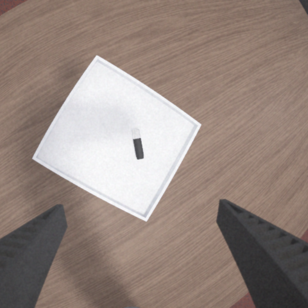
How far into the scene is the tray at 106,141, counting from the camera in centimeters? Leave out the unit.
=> 32.9
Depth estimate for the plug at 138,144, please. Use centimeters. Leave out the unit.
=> 33.2
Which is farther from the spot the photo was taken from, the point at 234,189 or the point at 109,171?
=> point at 234,189
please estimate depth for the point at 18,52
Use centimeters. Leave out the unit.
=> 27.2
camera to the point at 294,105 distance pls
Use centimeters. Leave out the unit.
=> 47.5
